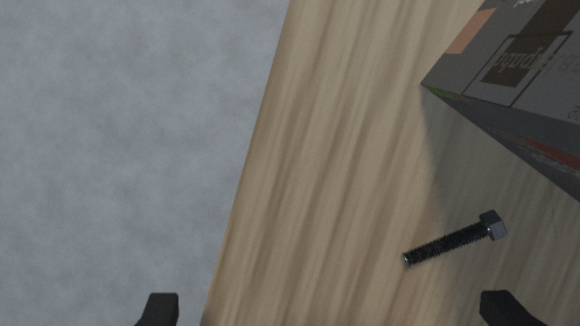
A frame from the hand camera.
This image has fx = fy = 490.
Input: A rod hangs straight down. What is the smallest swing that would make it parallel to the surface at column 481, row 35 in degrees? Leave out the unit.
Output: 0
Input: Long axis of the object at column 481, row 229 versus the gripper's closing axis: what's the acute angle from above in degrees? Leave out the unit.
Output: 25
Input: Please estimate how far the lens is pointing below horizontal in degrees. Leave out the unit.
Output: 77
